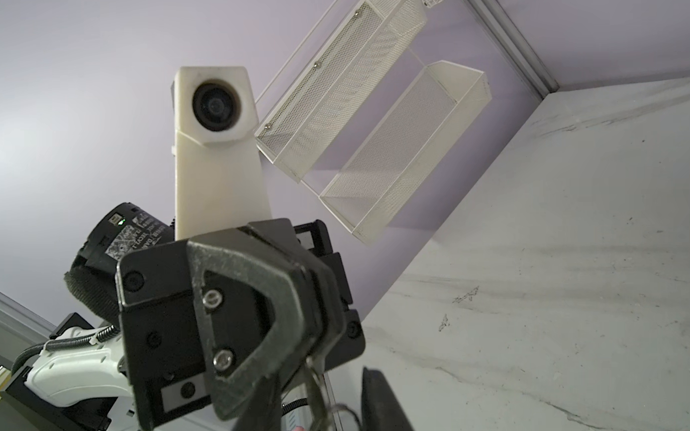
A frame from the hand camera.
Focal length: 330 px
Looking through the camera, the point at [403, 339] is about 60.2cm away.
Between the point at [653, 130] and the point at [325, 77], the greater distance from the camera belongs to the point at [325, 77].
The camera depth at the point at [437, 331] is 55.8cm.
The distance between the lens and the point at [514, 8] is 64.6cm.
